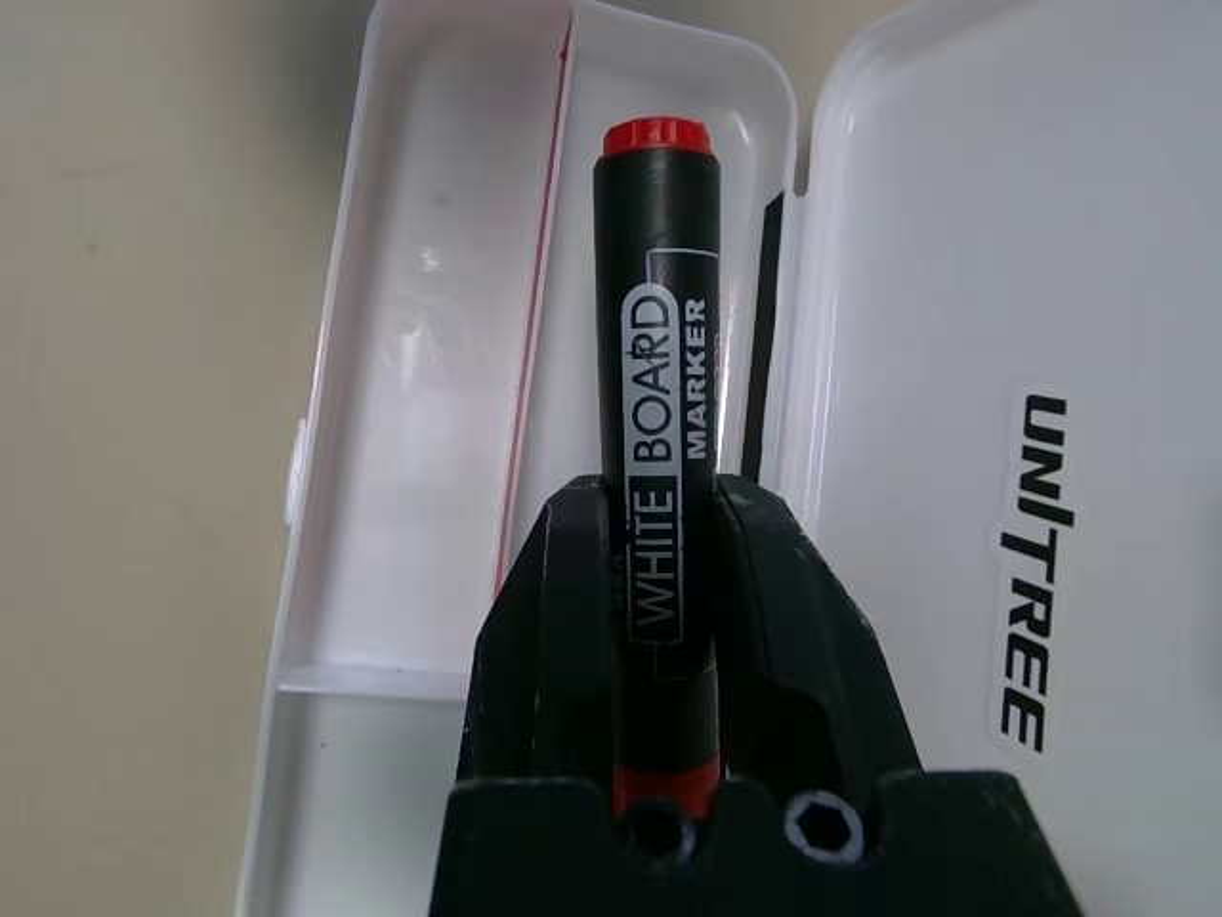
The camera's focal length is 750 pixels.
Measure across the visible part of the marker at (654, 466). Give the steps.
Actual span ≈ 1.6 cm
Endpoints: (605, 467), (715, 466)
Span in the image = sqrt((715 - 605)^2 + (467 - 466)^2) = 110 px
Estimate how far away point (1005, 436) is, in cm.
12.1
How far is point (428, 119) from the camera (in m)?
0.150
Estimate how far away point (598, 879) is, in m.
0.056
